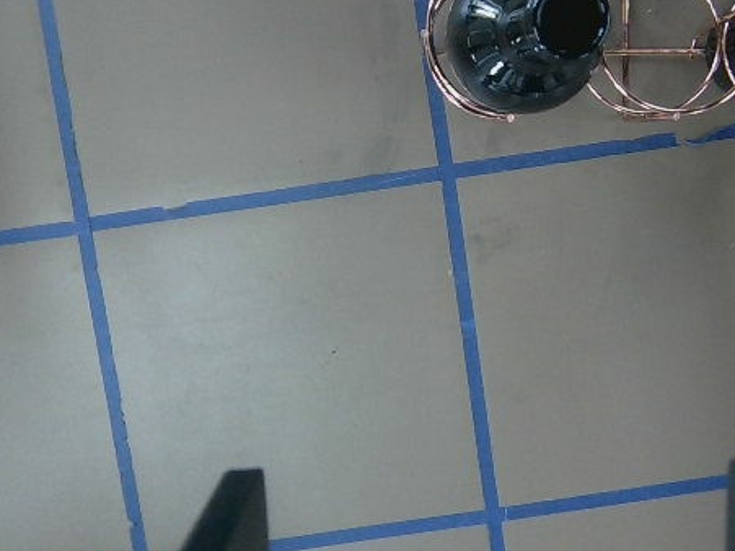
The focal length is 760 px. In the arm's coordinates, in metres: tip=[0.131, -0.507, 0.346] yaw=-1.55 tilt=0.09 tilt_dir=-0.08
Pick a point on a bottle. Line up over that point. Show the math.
Bottle: at (514, 46)
Going straight down, the gripper lands at: (450, 278)
Gap right in the picture ≈ 0.024 m
Gap up in the picture ≈ 0.120 m
Picture right, in the arm's axes = (cos(yaw), sin(yaw)) = (cos(-1.55), sin(-1.55)) = (0.021, -1.000)
Picture up, in the arm's axes = (-sin(yaw), cos(yaw)) = (1.000, 0.021)
Move = gap right · picture right + gap up · picture up = 0.024 · (0.021, -1.000) + 0.120 · (1.000, 0.021) = (0.121, -0.021) m
Goal = tip + move = (0.131, -0.507) + (0.121, -0.021) = (0.252, -0.528) m
Distance to move = √(0.121² + (-0.021)²) = 0.123 m
Lined up before moving (within 0.02 m)? 0.123 ≥ 0.02, so no
